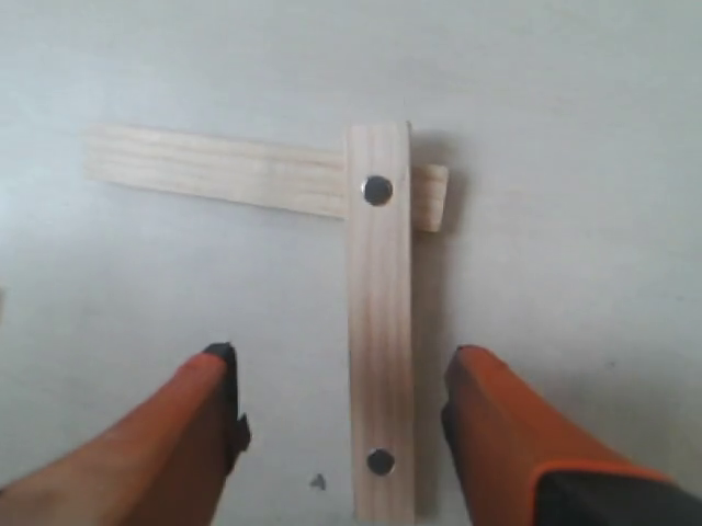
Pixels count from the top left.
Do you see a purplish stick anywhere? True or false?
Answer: False.
In this picture, how far from the camera is point <502, 158> in inches?
Answer: 5.8 inches.
Say how far point <58, 361> is from point <394, 44>. Measure in inches.
Answer: 5.8 inches.
Give a pixel on a plain stick, and its distance along the optical axis in inches.
Answer: <221, 171>, 6.3 inches
